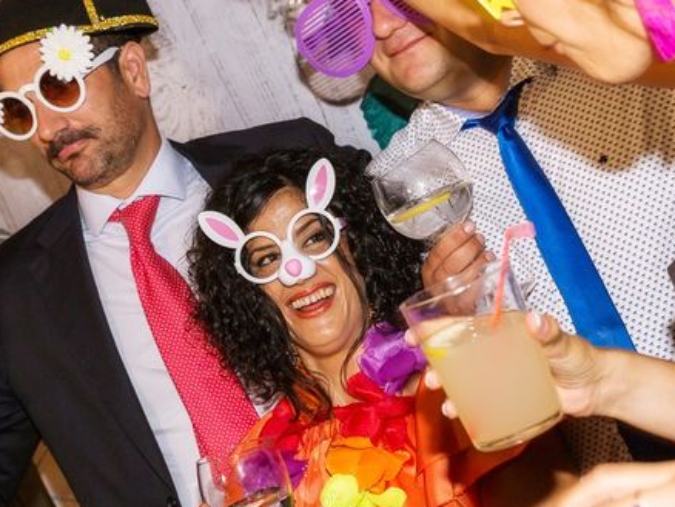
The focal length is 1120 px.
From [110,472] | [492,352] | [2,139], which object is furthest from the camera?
[2,139]

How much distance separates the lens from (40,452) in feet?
11.6

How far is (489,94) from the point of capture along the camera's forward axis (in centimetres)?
236

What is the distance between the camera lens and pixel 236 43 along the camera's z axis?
294 cm

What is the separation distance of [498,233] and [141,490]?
1.10 meters

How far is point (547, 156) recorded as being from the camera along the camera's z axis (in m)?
2.23

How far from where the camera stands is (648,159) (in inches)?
82.6

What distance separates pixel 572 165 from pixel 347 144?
0.88 m

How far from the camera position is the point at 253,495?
1.88 m

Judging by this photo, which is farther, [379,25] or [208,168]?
[208,168]

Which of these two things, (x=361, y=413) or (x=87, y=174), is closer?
(x=361, y=413)

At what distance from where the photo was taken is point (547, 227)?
7.02 ft

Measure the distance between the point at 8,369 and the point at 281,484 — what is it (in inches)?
48.2

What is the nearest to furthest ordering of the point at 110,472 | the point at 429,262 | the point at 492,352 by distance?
the point at 492,352
the point at 429,262
the point at 110,472

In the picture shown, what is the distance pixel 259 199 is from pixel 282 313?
254 millimetres

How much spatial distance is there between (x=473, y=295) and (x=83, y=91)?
158cm

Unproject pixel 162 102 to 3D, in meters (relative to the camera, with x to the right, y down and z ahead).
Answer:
(-0.48, -0.42, 3.07)

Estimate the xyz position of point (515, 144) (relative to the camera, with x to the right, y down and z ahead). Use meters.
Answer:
(0.35, -0.22, 2.22)

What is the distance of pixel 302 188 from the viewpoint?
8.09ft

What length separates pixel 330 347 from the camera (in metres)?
2.34

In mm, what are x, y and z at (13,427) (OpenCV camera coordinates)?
(-859, 461, 2965)

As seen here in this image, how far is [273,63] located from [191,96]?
0.27 meters

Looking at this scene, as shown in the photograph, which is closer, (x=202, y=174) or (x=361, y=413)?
(x=361, y=413)
